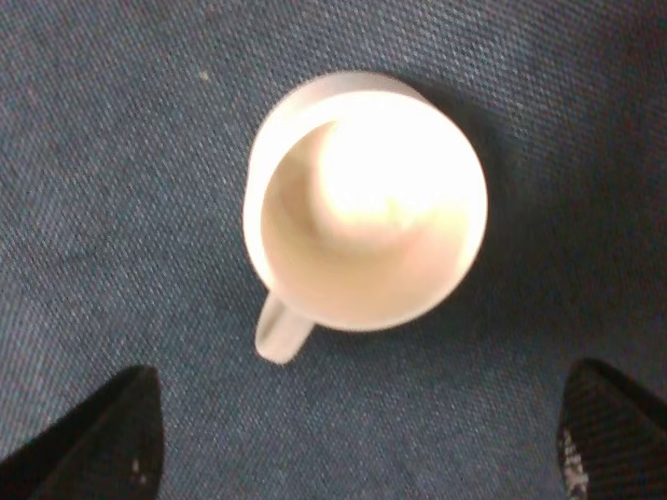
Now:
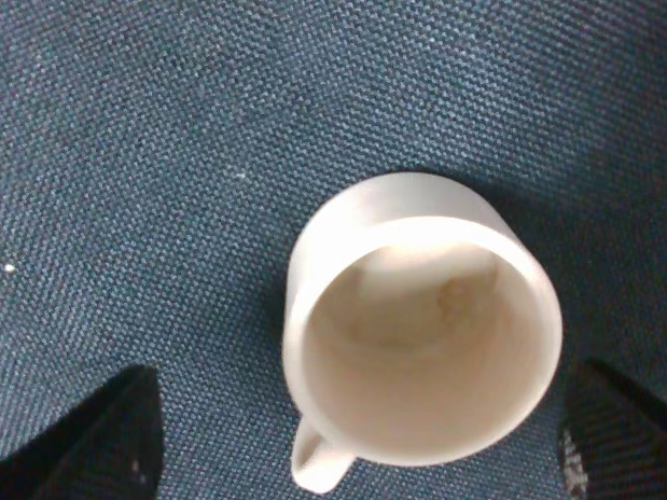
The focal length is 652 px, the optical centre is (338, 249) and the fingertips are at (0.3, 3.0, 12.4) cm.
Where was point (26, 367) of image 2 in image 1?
[6, 264]
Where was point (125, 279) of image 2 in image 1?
[98, 177]
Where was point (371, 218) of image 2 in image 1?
[318, 98]
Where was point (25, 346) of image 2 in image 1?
[5, 243]
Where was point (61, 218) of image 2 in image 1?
[38, 117]
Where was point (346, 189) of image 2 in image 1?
[299, 88]
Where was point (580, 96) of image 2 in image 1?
[506, 2]
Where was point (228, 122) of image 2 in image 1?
[190, 22]
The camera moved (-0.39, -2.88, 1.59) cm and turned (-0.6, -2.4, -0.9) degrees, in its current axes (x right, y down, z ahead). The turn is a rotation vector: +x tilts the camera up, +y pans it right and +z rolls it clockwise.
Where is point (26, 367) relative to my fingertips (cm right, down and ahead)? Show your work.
Same point in image 1: (6, 264)
Lens distortion: small
Without the rotation = (6, 264) rotated by (0.6, 2.4, 0.9) degrees = (40, 252)
Disparity in y = 252 - 367 = -115 px
Pixels from centre = 252 - 249 = 3 px
Depth = (focal length * move down - pixels from centre * move ahead) / disparity = (652 * (-2.88) - 3 * 1.59) / (-115) = (-1877.76 - 4.77) / (-115) = -1882.53 / (-115) = 16.4 cm
Right of the camera = (x - centre x) * depth / focal length = (26 - 338) * 16.4 / 652 = -7.8 cm
Down from the camera = (y - centre y) * depth / focal length = (367 - 249) * 16.4 / 652 = 3.0 cm
Offset = (right, down, depth) - fingertips = (-7.8, 3.0, 16.4) - (0.3, 3.0, 12.4) = (-8.1, 0.0, 4.0) cm
Would the fingertips close on that exact spot? no
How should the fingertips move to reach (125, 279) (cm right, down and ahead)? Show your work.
Same point in image 1: (98, 177)
Lens distortion: small
Without the rotation = (98, 177) rotated by (0.6, 2.4, 0.9) degrees = (129, 168)
Disparity in y = 168 - 279 = -111 px
Pixels from centre = 168 - 249 = -81 px
Depth = (focal length * move down - pixels from centre * move ahead) / disparity = (652 * (-2.88) - (-81) * 1.59) / (-111) = (-1877.76 - (-128.79)) / (-111) = -1748.97 / (-111) = 15.8 cm
Right of the camera = (x - centre x) * depth / focal length = (125 - 338) * 15.8 / 652 = -5.2 cm
Down from the camera = (y - centre y) * depth / focal length = (279 - 249) * 15.8 / 652 = 0.7 cm
Offset = (right, down, depth) - fingertips = (-5.2, 0.7, 15.8) - (0.3, 3.0, 12.4) = (-5.5, -2.3, 3.4) cm
Would the fingertips close on that exact spot? no
